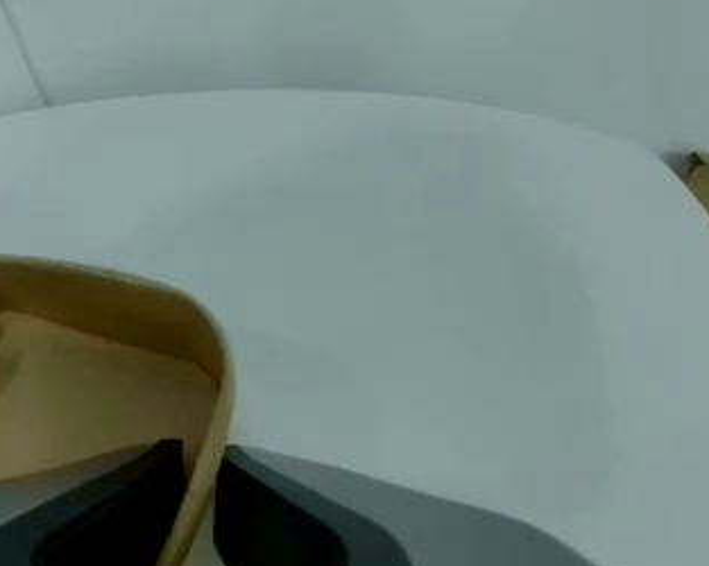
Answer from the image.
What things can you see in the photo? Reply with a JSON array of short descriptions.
["tan open-topped container", "white surface with a rounded corner", "two black gripper fingers", "brown object partly visible at the right edge"]

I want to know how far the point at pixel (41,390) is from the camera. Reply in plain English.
Roughly 10.1 cm from the viewpoint.

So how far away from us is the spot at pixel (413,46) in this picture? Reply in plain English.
It's roughly 38.7 cm from the lens.

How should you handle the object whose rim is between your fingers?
Hold its thin wall gently but securely, and keep it level so that it doesn't bend or tip.

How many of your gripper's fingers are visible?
Two of your gripper's fingers are visible.

